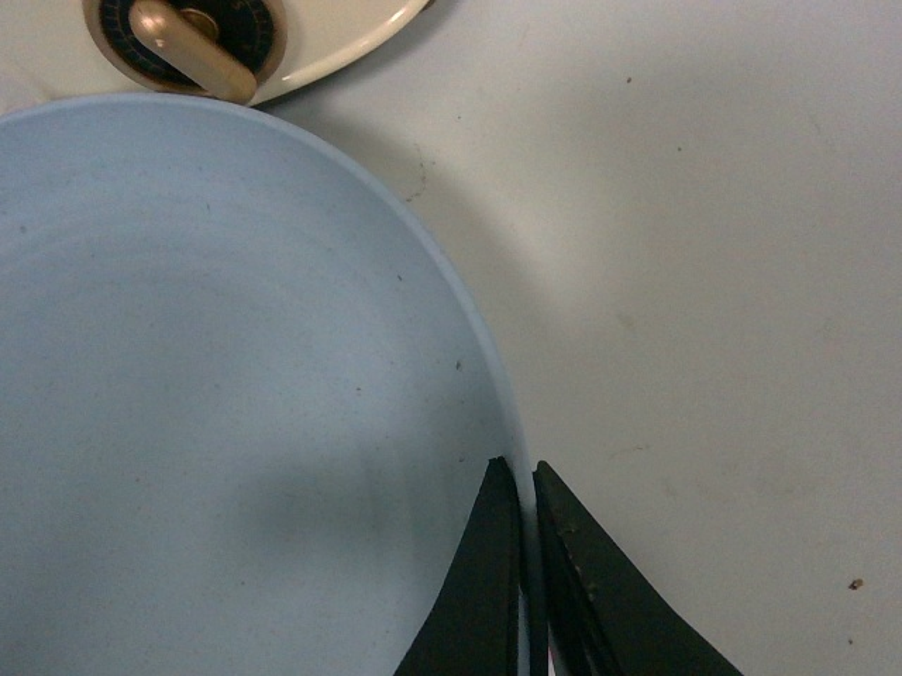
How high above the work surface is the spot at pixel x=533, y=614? Roughly 4.1 cm.
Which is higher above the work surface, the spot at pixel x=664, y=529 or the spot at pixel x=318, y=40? The spot at pixel x=318, y=40.
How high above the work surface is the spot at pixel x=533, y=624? Roughly 4.1 cm.
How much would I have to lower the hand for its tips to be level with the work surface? Roughly 2.8 cm.
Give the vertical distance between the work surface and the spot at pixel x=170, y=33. Roughly 4.8 cm.
